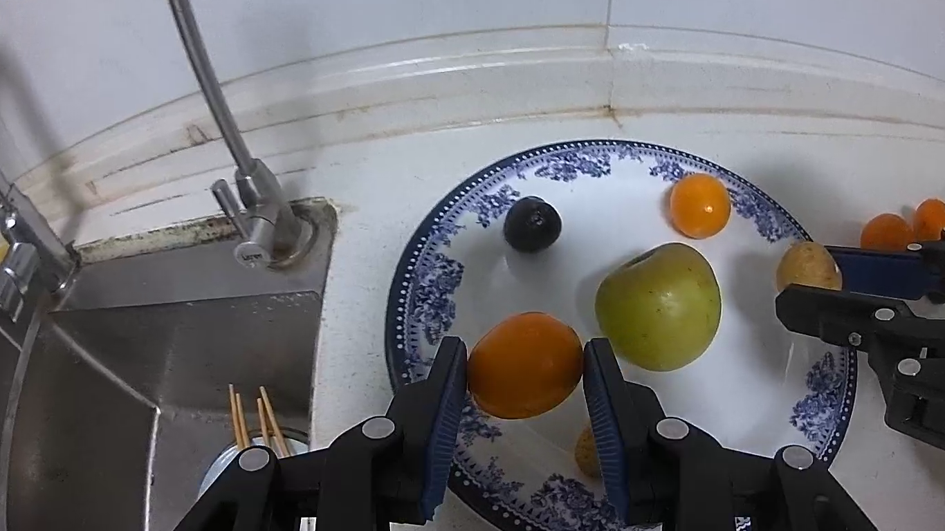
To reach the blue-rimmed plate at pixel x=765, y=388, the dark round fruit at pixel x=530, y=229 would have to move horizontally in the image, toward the right.
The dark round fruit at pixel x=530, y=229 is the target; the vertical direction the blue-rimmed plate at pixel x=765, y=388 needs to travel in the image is up.
